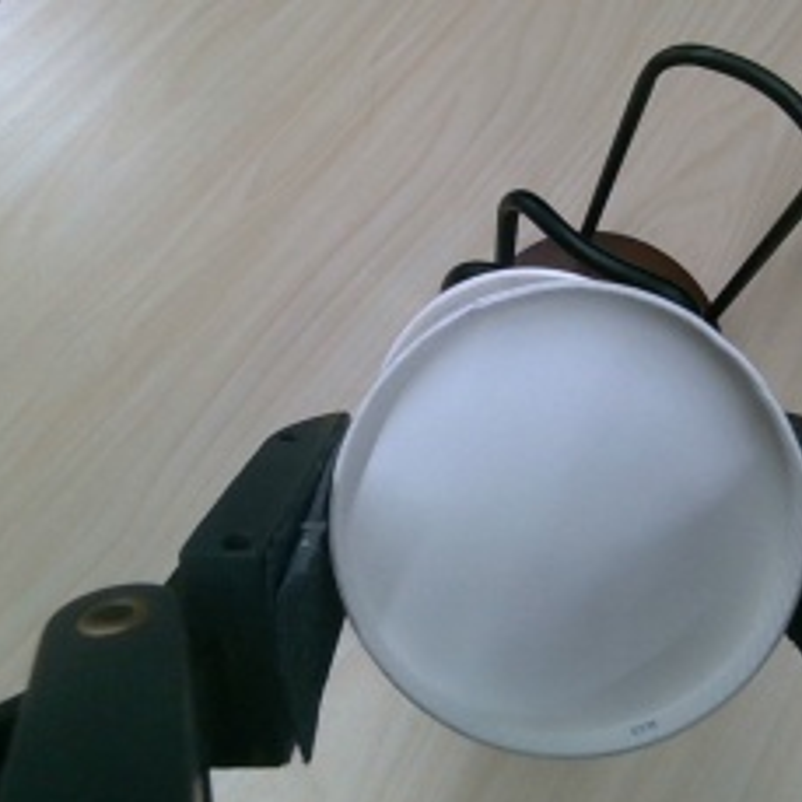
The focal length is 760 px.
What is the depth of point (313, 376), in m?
0.33
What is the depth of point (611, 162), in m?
0.29
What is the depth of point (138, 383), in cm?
31.9
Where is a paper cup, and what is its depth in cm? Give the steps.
Location: (572, 513)
Edges: (359, 414), (782, 625)
Size in the image = sqrt((782 - 359)**2 + (625 - 414)**2) = 473 px
Real size ~ 5.2 cm
Distance = focal length * real size / size in the image = 760 * 5.2 / 473 = 8.4 cm
